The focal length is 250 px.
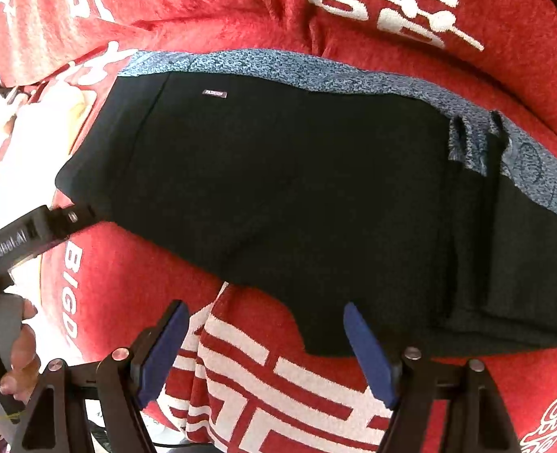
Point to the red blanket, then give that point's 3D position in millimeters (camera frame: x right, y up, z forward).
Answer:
(111,278), at (-166, -51, 202)

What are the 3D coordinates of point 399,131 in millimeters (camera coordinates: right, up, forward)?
(90, 71, 159)

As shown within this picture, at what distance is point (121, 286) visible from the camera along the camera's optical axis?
0.657 ft

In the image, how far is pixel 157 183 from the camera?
0.18 m

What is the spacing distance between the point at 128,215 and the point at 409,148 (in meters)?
0.23

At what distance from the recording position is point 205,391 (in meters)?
0.18

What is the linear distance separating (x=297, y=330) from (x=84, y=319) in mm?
244

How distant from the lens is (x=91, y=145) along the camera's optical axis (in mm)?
200

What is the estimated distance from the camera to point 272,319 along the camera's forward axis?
17.0 cm

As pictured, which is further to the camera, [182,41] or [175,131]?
[182,41]

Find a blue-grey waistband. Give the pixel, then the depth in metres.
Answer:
(312,72), 0.179 metres

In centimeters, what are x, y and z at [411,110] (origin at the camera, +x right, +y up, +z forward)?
(10.2, 9.0, 15.5)

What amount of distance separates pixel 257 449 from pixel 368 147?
260 mm

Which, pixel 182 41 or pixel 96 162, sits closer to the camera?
pixel 96 162

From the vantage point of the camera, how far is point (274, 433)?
147mm

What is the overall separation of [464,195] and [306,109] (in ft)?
0.43

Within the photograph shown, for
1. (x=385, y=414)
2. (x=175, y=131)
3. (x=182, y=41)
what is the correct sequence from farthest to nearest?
1. (x=182, y=41)
2. (x=175, y=131)
3. (x=385, y=414)

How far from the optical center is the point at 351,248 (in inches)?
6.01

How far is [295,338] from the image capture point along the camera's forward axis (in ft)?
0.53
